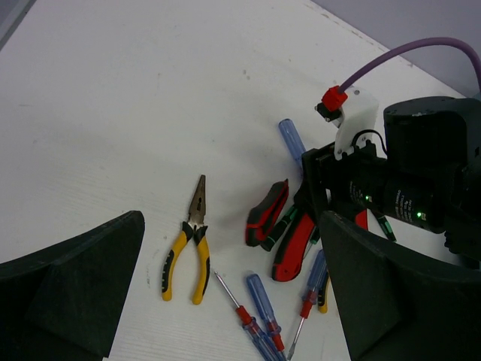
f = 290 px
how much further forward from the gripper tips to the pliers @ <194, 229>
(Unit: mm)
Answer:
110 mm
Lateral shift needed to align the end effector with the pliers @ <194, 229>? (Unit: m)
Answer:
left 0.055 m
